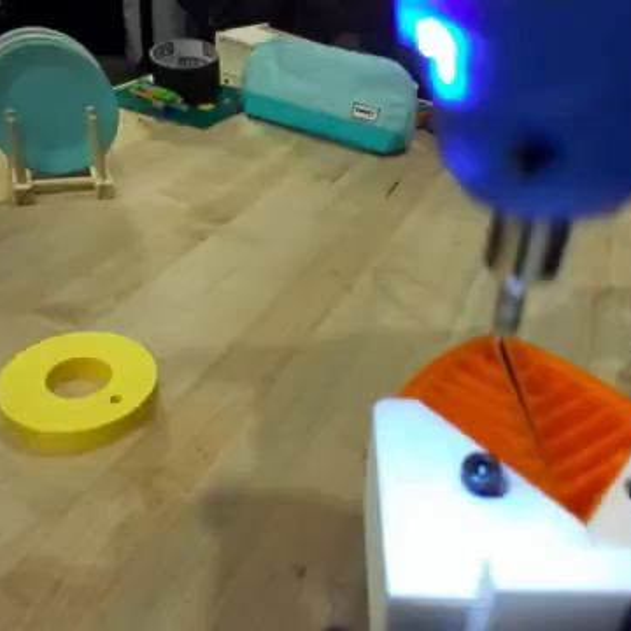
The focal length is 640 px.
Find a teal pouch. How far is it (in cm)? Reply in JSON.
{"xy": [326, 90], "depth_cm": 76.8}
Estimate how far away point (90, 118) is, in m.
0.578
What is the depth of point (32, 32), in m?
0.570
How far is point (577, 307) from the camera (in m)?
0.539
